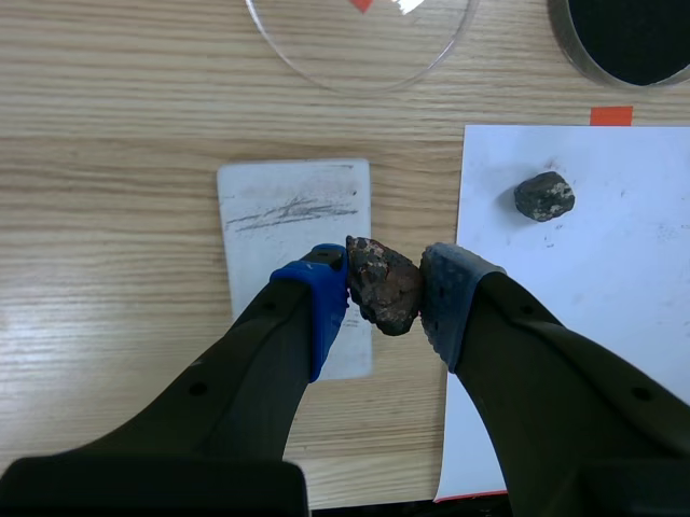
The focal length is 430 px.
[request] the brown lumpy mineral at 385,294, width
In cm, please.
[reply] around 2.3 cm
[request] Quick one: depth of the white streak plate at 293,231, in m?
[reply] around 0.176 m
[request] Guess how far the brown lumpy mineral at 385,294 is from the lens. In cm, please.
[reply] around 13.0 cm
